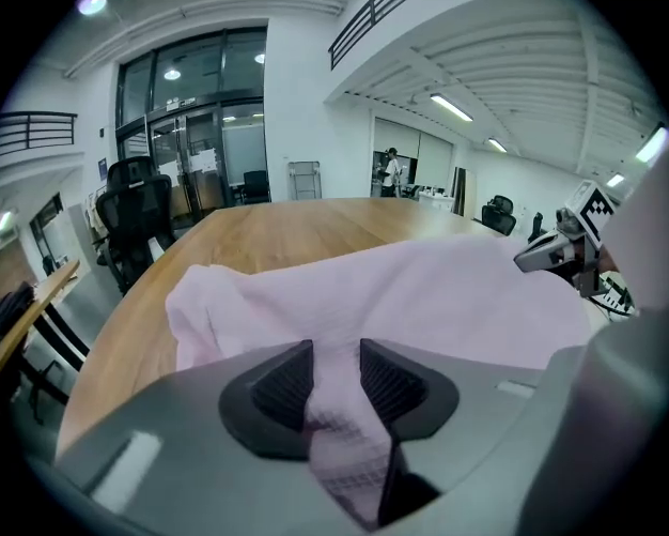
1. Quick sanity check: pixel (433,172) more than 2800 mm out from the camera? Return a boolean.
true
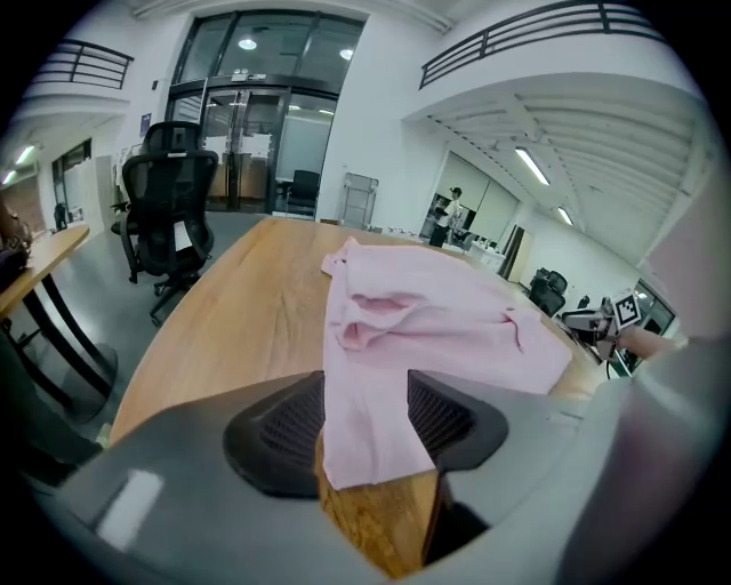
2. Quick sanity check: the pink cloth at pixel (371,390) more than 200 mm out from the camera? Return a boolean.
false
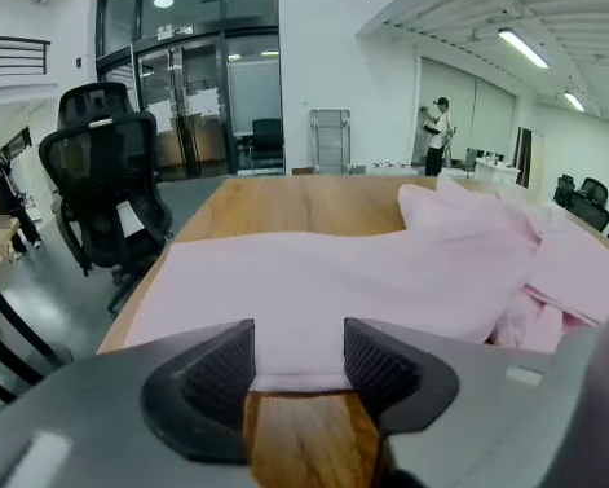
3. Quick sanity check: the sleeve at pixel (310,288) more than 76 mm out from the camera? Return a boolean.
true
